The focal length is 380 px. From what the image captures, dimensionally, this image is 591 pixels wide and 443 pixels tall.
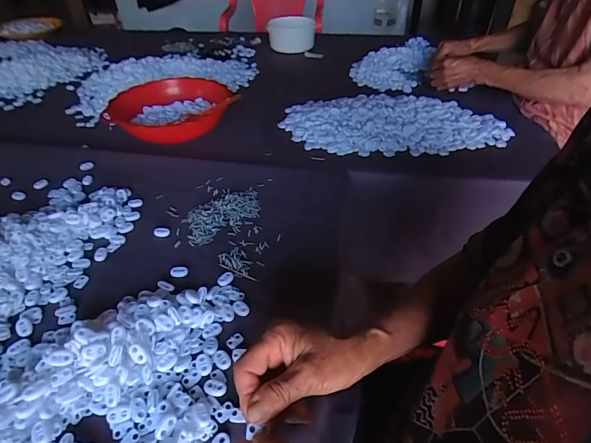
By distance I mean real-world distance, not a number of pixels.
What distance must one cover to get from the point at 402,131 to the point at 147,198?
0.492 m

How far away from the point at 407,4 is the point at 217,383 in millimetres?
2597

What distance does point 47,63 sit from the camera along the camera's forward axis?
1.048m

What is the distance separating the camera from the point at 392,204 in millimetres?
663

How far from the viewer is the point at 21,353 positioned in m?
0.400

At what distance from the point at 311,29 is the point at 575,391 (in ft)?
3.992

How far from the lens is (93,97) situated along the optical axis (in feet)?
3.086

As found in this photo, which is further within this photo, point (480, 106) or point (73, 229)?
point (480, 106)

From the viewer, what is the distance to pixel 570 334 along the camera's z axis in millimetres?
189

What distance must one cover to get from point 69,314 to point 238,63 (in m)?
0.875

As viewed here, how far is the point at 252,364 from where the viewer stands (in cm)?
28.6

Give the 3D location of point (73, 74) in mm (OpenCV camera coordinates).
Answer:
(-624, -413, 1057)

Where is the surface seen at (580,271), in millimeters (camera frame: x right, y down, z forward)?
(152, 27, 200)

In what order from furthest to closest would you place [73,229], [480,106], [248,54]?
[248,54] → [480,106] → [73,229]

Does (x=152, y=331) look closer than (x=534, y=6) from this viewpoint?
Yes

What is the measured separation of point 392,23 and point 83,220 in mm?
2424

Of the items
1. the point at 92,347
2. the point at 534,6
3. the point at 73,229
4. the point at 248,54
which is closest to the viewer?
the point at 92,347

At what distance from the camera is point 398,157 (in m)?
0.720

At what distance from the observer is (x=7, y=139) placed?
2.408 feet

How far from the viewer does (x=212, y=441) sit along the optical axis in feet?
1.100

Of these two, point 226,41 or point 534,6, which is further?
point 534,6

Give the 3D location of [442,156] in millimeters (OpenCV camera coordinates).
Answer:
(281, -124, 719)

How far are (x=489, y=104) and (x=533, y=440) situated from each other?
80.3 cm
